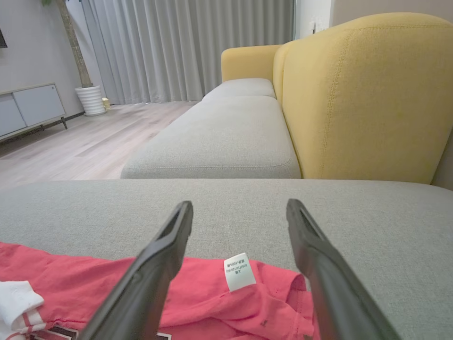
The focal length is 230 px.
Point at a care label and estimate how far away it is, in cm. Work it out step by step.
Pixel: (237, 266)
Opposite edges: (233, 257), (243, 286)
Span in pixels = √((243 - 233)² + (286 - 257)²) = 31 px
Actual span ≈ 3.0 cm
Depth = focal length · actual span / span in pixels = 230 · 3.0 / 31 = 22.3 cm
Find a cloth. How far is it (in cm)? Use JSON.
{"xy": [262, 310], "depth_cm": 20.9}
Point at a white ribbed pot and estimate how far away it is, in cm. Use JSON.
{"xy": [90, 93], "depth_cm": 313.1}
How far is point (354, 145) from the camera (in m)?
0.55
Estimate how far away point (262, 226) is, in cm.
34.7
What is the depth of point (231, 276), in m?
0.22
